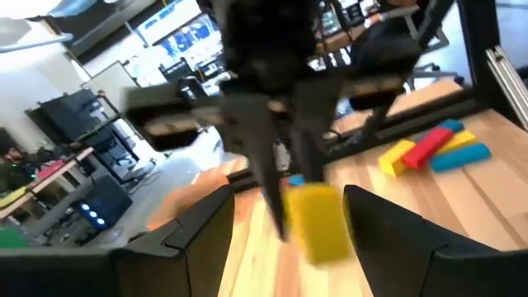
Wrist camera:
Query: Which sits closer to the frame's right border: the yellow block at pixel (391, 164) or the blue block at pixel (475, 153)?
Result: The blue block
Query: If the blue block at pixel (475, 153) and the yellow block at pixel (391, 164) are sorted by x with reverse=False, which ends up last, the yellow block at pixel (391, 164) or the blue block at pixel (475, 153)?
Result: The blue block
Query: For the slowest grab of the red block at pixel (415, 159), should the gripper parked at the right or left edge of the picture be used?
Result: Left
Query: Would turning the camera to the left make the red block at pixel (415, 159) drift toward the edge of the frame?
Result: Yes
